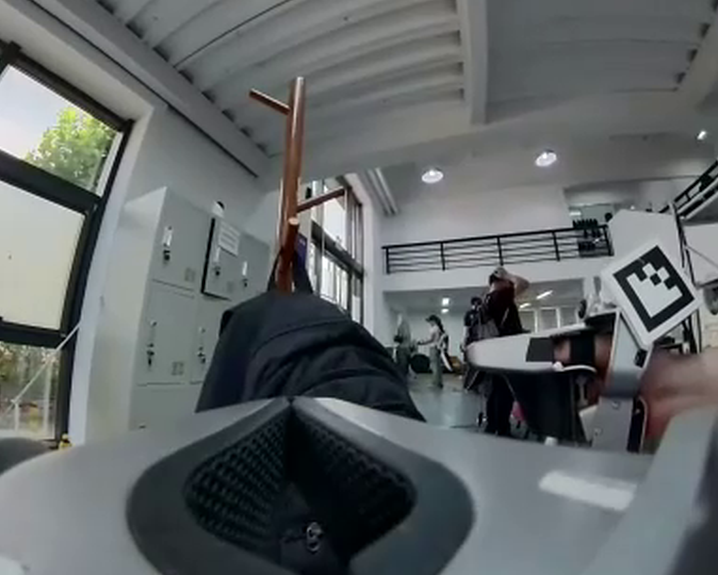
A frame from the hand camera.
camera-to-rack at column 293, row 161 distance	17.8 inches
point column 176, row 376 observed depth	43.8 inches
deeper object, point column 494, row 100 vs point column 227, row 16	point column 494, row 100
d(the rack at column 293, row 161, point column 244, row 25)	61.6 inches
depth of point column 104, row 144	49.3 inches
